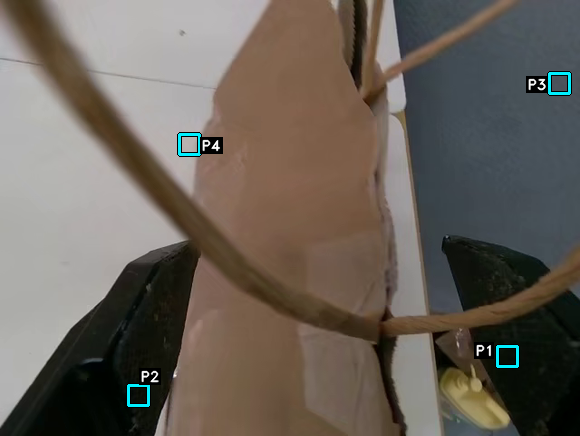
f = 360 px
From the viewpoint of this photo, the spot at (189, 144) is 25.0 centimeters away.
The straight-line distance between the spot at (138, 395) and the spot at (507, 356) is 7.4 centimeters.
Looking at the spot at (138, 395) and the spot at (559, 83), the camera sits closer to the spot at (138, 395).
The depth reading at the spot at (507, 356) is 7.4 centimeters.
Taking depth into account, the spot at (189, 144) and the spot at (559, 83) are 33.4 centimeters apart.
